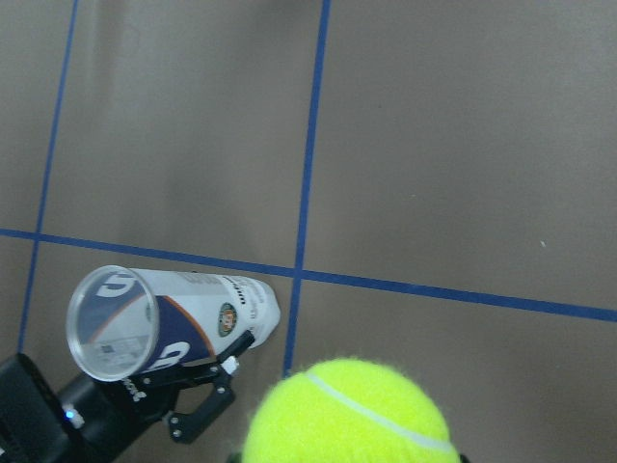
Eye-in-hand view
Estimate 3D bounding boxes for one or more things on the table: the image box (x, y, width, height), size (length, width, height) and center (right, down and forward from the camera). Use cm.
white blue can: [67, 265, 214, 116]; [7.6, 7.4, 21.2]; [-9.5, 7.3, 39.9] cm

